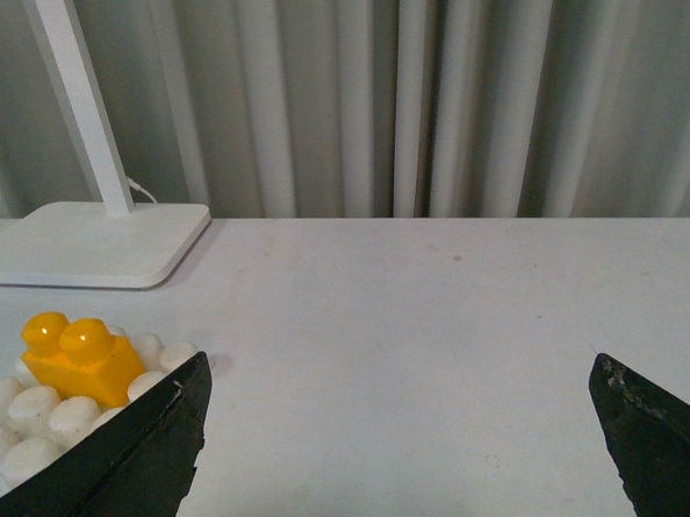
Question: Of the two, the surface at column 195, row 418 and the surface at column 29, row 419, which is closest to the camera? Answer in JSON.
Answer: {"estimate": "surface at column 195, row 418"}

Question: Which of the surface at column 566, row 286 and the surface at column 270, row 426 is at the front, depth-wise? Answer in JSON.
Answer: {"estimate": "surface at column 270, row 426"}

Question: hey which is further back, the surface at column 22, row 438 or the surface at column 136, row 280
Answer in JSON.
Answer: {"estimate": "surface at column 136, row 280"}

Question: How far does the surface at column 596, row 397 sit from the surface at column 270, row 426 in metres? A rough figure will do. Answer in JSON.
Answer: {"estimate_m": 0.24}

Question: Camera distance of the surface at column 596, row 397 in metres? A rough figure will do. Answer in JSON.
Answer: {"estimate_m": 0.10}

